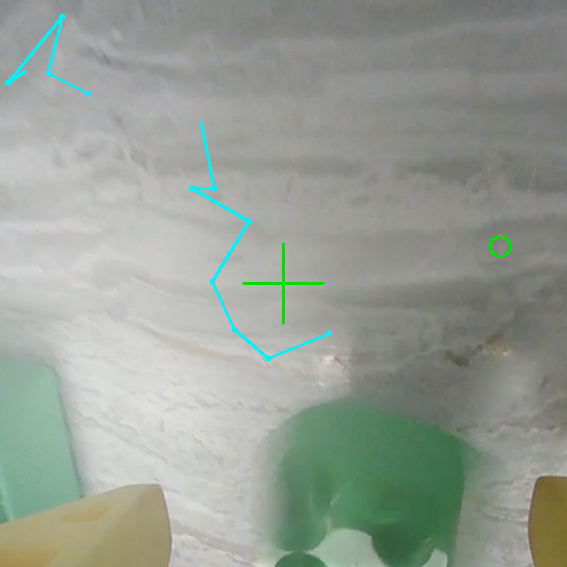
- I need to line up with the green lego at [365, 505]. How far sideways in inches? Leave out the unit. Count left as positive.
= -0.1
